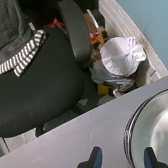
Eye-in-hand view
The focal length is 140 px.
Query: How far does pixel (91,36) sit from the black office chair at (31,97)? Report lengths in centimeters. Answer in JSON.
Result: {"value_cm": 41.0}
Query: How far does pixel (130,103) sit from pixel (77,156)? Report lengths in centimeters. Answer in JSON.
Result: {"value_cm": 11.8}
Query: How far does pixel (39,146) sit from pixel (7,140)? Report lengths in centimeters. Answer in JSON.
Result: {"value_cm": 93.3}
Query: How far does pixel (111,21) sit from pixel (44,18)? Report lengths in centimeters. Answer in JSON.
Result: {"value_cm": 42.6}
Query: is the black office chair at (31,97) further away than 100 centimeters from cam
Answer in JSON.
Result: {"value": false}
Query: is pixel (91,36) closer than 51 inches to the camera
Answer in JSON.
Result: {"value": true}
